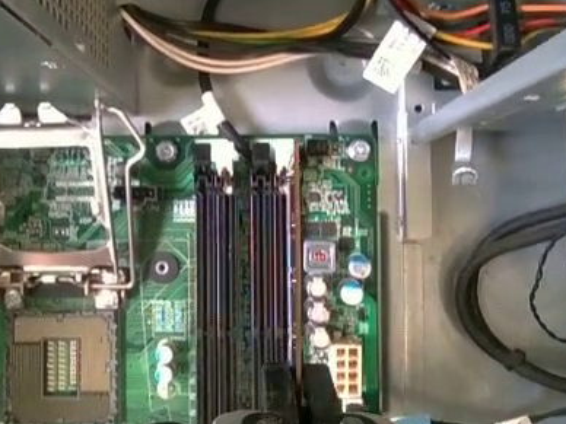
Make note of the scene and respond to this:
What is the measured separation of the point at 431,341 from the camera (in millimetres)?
232

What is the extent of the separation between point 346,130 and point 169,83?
0.072 metres

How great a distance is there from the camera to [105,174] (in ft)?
0.630

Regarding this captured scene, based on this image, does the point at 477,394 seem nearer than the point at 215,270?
No

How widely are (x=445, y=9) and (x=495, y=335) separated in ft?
0.421

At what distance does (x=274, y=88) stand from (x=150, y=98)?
49 millimetres

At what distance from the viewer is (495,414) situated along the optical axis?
232mm

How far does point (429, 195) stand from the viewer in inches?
8.80

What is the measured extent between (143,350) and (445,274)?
12.1cm

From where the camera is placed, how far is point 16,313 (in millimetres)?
210

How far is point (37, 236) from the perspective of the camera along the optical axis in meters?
0.213

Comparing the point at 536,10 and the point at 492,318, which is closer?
the point at 536,10

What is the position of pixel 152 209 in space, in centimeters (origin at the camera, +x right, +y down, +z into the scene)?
(-4.9, -0.1, 21.6)

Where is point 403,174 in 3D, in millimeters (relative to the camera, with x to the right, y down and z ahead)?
(46, -15, 224)

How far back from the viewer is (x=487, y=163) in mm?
233

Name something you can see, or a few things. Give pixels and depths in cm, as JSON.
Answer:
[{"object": "open processor socket", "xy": [60, 359], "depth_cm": 21.2}]

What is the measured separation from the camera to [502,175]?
9.19 inches

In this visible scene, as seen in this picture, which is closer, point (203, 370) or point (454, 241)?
point (203, 370)
